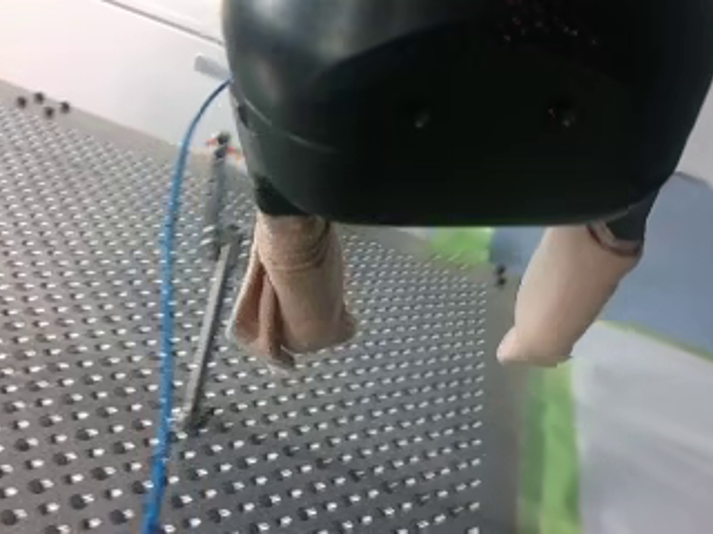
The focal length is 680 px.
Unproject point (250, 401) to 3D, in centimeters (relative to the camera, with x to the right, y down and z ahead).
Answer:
(-6.5, 8.3, 41.8)

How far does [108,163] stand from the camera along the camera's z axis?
664mm

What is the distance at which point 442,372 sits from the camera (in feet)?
1.686

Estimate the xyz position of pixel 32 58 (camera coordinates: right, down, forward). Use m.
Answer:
(-0.519, -0.334, 1.133)

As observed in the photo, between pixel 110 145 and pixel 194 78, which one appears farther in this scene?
pixel 194 78

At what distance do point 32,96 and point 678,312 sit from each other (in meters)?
0.759

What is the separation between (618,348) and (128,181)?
494 mm

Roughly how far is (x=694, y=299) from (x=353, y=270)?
0.474m

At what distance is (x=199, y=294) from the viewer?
51.1 cm

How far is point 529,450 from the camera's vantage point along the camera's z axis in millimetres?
457

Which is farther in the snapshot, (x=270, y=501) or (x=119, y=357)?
(x=119, y=357)

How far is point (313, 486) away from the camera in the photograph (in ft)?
1.220

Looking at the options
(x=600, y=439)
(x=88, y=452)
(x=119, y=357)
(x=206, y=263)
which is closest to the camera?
(x=88, y=452)

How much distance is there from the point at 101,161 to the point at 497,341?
16.14 inches

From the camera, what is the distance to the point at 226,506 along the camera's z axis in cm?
34.0

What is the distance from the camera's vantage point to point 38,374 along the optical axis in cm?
38.8

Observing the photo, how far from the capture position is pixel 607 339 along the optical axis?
65.9 centimetres

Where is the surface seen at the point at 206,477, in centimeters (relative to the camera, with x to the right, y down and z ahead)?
(-7.8, 10.9, 35.4)

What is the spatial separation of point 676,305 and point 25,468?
2.329 feet

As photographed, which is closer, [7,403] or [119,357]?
[7,403]

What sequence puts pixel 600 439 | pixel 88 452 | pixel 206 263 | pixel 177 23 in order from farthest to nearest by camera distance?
pixel 177 23 > pixel 206 263 > pixel 600 439 > pixel 88 452

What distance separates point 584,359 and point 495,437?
190mm

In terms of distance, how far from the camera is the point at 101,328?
1.447ft
